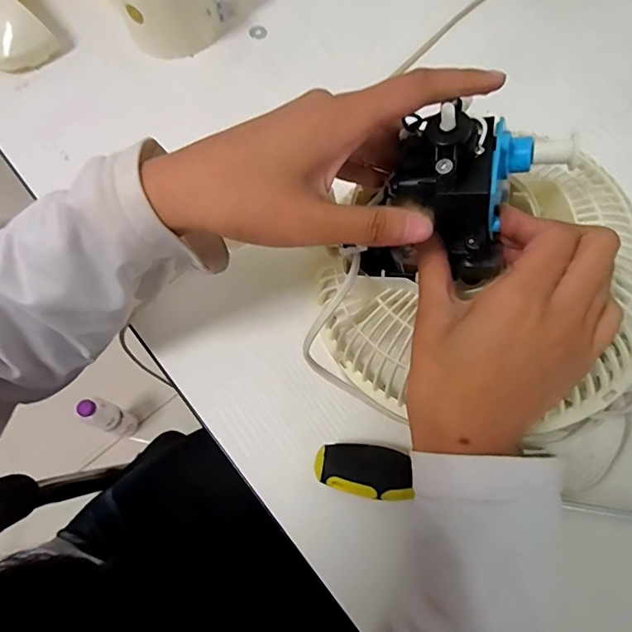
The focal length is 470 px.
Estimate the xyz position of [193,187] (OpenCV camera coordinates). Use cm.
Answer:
(-5.1, -5.4, 19.4)

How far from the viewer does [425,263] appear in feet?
0.783

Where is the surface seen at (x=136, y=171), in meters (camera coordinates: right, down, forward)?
(-0.077, -0.061, 0.198)

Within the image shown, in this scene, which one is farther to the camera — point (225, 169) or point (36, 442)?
point (36, 442)

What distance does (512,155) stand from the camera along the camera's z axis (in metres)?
0.227

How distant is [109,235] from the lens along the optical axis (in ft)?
0.665

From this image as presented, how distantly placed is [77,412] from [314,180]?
83.2 cm

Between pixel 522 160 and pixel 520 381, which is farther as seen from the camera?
pixel 522 160

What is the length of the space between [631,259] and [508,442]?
130 mm

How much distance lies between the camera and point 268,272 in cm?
34.0

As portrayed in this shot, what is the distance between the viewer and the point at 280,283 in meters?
0.341

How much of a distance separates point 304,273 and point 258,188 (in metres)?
0.154

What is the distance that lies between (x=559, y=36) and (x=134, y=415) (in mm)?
987

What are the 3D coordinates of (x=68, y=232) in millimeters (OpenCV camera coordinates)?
(-111, -38, 208)

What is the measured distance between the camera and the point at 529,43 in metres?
0.423

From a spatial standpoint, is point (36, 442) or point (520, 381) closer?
point (520, 381)

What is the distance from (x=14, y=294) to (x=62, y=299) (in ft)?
0.070

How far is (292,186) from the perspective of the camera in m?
0.193

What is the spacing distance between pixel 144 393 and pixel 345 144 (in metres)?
0.973

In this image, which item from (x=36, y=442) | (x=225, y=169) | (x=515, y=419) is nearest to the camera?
(x=225, y=169)

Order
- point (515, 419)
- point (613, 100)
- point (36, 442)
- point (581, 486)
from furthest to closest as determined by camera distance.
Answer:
1. point (36, 442)
2. point (613, 100)
3. point (581, 486)
4. point (515, 419)

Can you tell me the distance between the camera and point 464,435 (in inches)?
8.28

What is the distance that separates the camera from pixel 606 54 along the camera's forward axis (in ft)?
1.372
